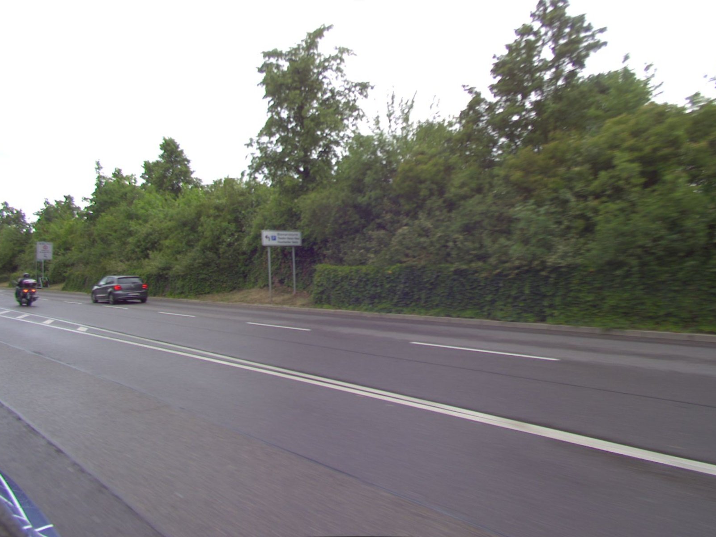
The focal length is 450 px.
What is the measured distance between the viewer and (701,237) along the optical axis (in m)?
9.00

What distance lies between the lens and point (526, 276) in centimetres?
1143

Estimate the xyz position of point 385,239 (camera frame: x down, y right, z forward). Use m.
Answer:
(-1.02, 0.99, 16.00)

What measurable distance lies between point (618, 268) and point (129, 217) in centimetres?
3306

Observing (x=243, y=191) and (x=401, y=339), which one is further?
(x=243, y=191)

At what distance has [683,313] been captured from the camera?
9.15 m

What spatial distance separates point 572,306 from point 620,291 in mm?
1072

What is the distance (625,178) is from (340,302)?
934 centimetres

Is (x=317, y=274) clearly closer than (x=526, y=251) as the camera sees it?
No

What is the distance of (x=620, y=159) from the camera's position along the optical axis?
9.97 metres

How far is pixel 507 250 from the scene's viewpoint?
39.8 feet

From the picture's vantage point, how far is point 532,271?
11409 mm

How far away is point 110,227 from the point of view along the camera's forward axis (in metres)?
34.1

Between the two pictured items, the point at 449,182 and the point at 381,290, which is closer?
the point at 381,290

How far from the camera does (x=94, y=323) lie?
14.5 m

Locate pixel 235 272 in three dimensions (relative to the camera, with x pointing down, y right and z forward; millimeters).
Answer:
(200, -6436, 23526)

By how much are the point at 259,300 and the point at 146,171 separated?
5416 cm

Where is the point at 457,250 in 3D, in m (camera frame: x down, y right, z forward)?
(-0.52, 3.00, 13.52)

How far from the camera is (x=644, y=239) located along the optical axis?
9.37m

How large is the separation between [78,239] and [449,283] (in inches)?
1773

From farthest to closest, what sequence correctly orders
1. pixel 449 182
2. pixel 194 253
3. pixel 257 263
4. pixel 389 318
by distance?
pixel 194 253 > pixel 257 263 > pixel 449 182 > pixel 389 318

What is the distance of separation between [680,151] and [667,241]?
2.52 metres

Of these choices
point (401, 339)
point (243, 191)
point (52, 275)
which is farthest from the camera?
point (52, 275)
